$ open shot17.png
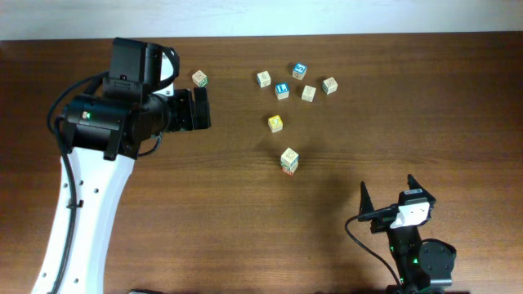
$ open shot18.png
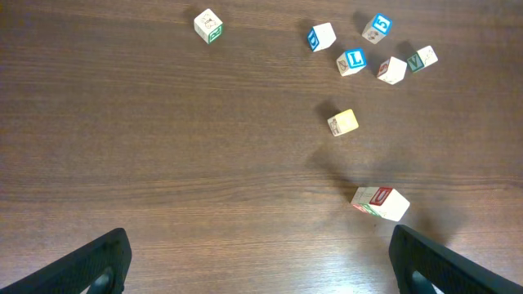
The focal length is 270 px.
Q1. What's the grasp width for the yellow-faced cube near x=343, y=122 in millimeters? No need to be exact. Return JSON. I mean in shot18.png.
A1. {"answer_mm": 42}

